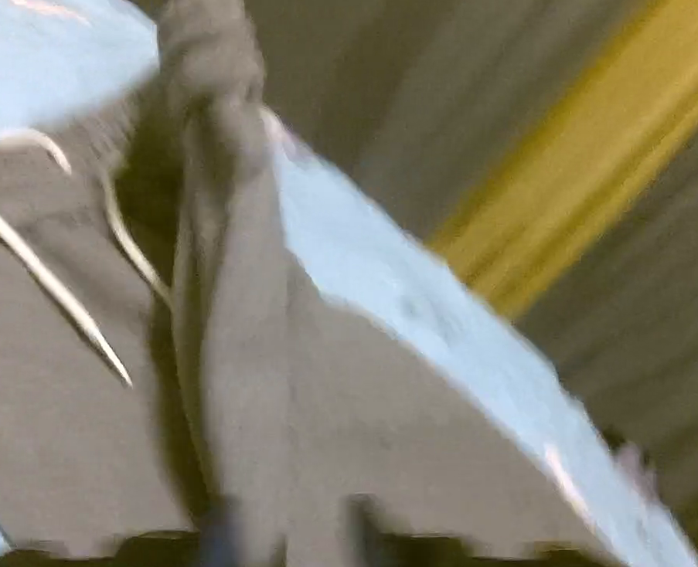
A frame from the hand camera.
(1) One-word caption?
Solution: Laundry
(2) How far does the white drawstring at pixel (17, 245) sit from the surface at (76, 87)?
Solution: 17.4 cm.
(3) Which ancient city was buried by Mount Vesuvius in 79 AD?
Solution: Pompeii was buried when Mount Vesuvius erupted in 79 AD.
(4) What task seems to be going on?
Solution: The gripper seems to be handling or folding a piece of grey cloth.
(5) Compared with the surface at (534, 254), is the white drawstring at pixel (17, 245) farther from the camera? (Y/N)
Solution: N.
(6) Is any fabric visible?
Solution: Yes, grey fabric.
